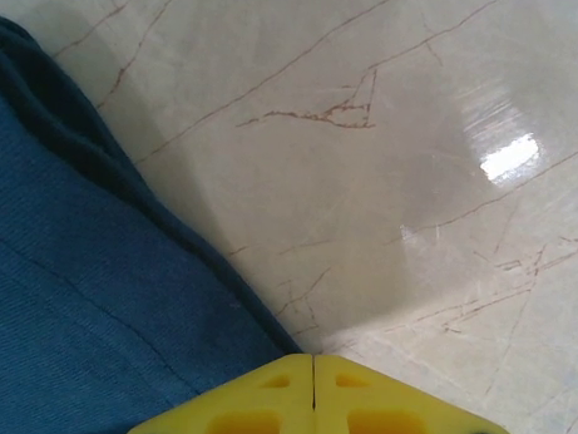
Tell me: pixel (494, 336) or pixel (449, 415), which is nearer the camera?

Pixel (449, 415)

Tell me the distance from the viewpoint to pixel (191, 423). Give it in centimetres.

6.8 centimeters

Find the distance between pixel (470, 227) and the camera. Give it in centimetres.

9.1 centimeters

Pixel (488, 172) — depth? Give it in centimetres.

8.6 centimeters

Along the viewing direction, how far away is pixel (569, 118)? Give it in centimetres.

8.1 centimeters

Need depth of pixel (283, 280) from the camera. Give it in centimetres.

9.7 centimeters

